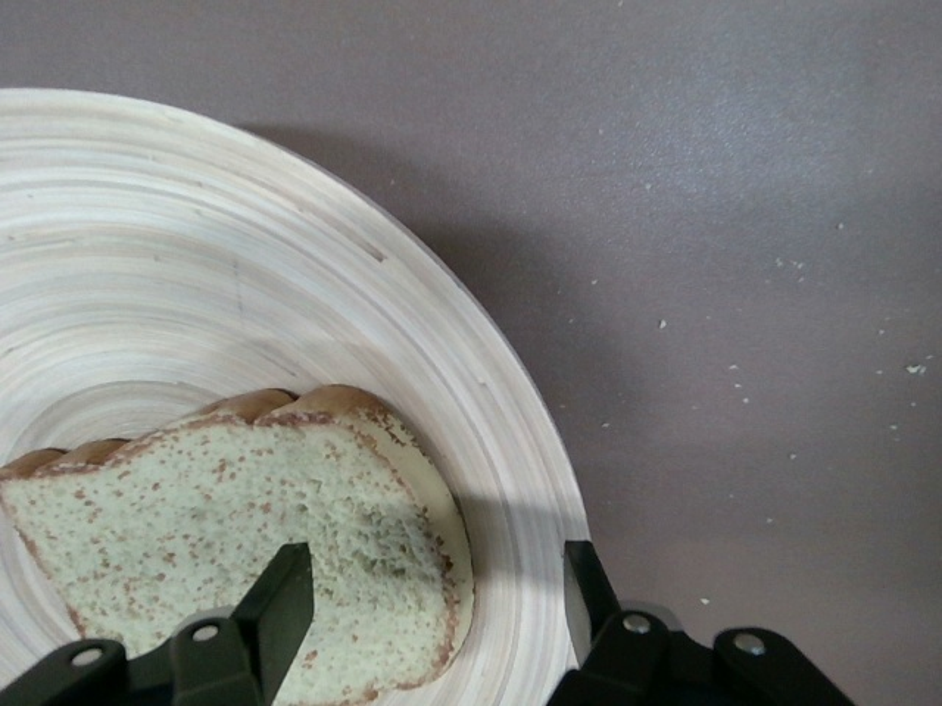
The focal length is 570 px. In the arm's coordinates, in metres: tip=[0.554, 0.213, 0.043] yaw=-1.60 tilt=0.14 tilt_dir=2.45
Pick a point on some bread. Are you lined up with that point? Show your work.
Bread: at (190, 515)
Going straight down, the gripper lands at: (442, 541)
Error right in the image ≈ -0.078 m
Error up in the image ≈ 0.008 m
Image right, in the arm's axes = (cos(yaw), sin(yaw)) = (cos(-1.60), sin(-1.60)) = (-0.029, -1.000)
Image up, in the arm's axes = (-sin(yaw), cos(yaw)) = (1.000, -0.029)
Move = error right × image right + error up × image up = -0.078 × (-0.029, -1.000) + 0.008 × (1.000, -0.029) = (0.010, 0.078) m
Goal = tip + move = (0.554, 0.213) + (0.010, 0.078) = (0.564, 0.291) m
Length of the move = √(0.010² + 0.078²) = 0.079 m
Lined up (within 0.02 m)? 0.079 ≥ 0.02, so no
